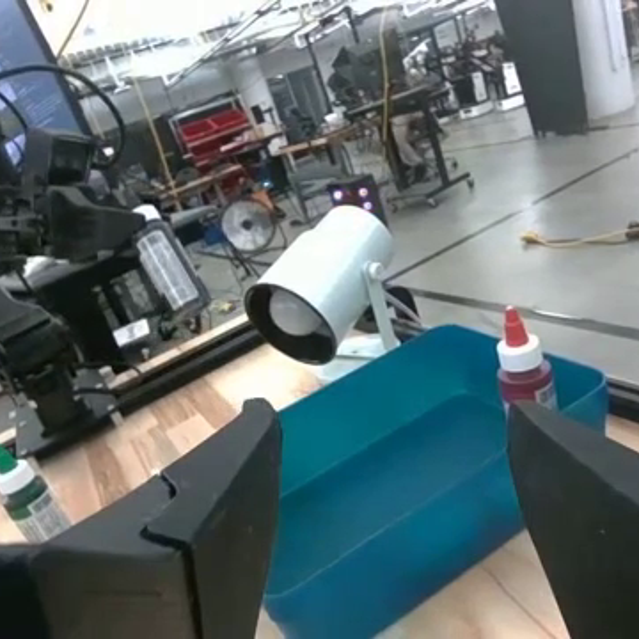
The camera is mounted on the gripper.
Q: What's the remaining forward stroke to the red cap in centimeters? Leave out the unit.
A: 25.5
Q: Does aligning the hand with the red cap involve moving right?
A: Yes.
